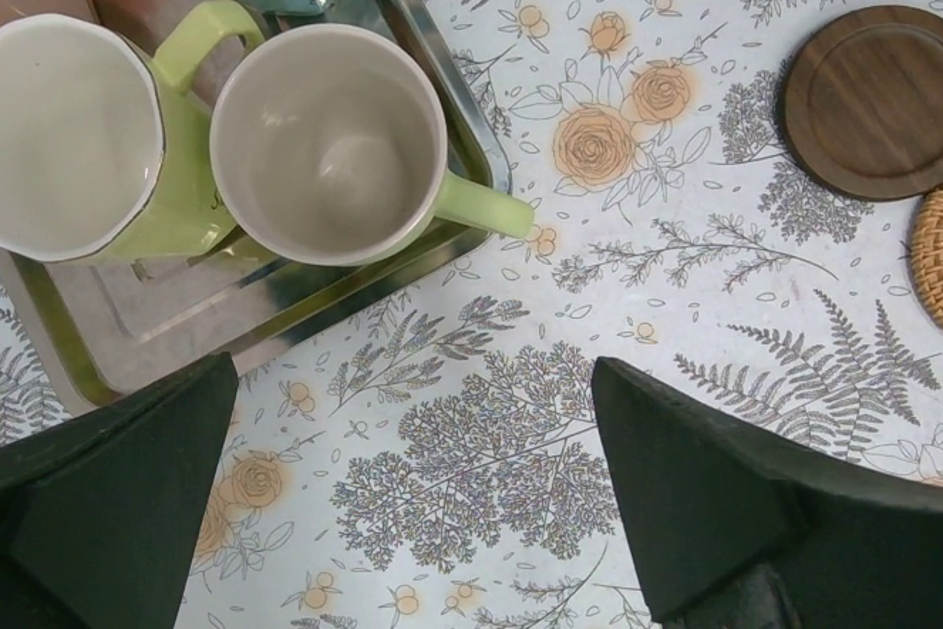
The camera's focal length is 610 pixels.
Question for the scene: gripper goes 370 millimetres ahead in its facing direction — is the pale green cup located at column 334, row 181 still beyond it? no
what is distance of the yellow-green cup located at column 76, row 124 to the camera
Use a full sentence. From where the picture was taken, the yellow-green cup located at column 76, row 124 is about 259 millimetres away.
How big is the gap between the gripper tips and the silver tray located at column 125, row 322? Use a full sentence. The silver tray lies roughly 230 millimetres from the fingertips.
Need to know: does aligning with the pale green cup located at column 334, row 181 require a leftward move of the jaws? yes
how far left or right do the fingers have to go to be in line with the yellow-green cup located at column 76, row 124
Use a full sentence. Centering the tool tip on the yellow-green cup located at column 76, row 124 calls for a sideways translation of 145 millimetres left.
